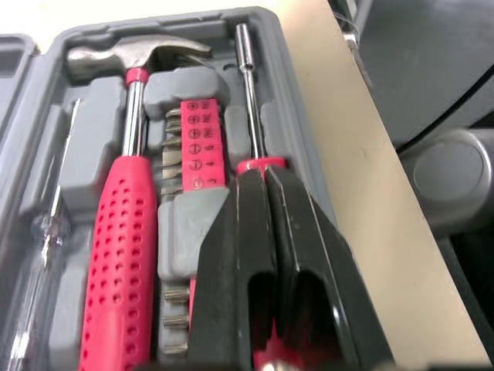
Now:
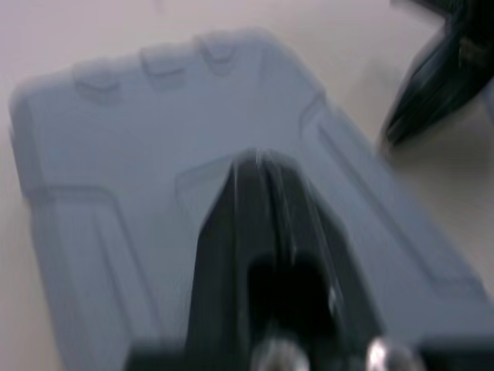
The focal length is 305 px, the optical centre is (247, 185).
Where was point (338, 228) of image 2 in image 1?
on the gripper
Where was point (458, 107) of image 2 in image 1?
out of view
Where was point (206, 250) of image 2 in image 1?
on the gripper
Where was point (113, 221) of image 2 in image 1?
out of view
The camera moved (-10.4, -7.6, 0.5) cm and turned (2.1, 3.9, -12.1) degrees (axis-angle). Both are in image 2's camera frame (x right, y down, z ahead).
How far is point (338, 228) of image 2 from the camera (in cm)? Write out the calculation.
In image 1: it moves with the camera, so can't triangulate
Depth by eye ~ 6.5 cm
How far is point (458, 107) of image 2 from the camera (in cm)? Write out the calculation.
In image 1: out of view, so can't triangulate
Depth by eye ~ 15.7 cm
